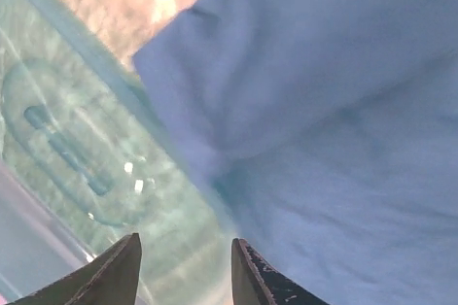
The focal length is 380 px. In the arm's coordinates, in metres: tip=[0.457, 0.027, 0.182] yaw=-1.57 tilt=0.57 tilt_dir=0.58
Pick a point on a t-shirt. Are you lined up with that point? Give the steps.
T-shirt: at (334, 97)
Where the gripper would land: (262, 147)
Gap right in the picture: about 0.044 m
Gap up in the picture: about 0.036 m
Picture right, in the arm's axes = (cos(yaw), sin(yaw)) = (cos(-1.57), sin(-1.57)) = (0.001, -1.000)
Picture up, in the arm's axes = (-sin(yaw), cos(yaw)) = (1.000, 0.001)
Move = gap right * picture right + gap up * picture up = 0.044 * (0.001, -1.000) + 0.036 * (1.000, 0.001) = (0.036, -0.044) m
New position = tip + move = (0.457, 0.027) + (0.036, -0.044) = (0.493, -0.017) m
Length of the move = sqrt(0.036^2 + (-0.044)^2) = 0.057 m
Lined up (within 0.02 m)? 0.057 >= 0.02, so no
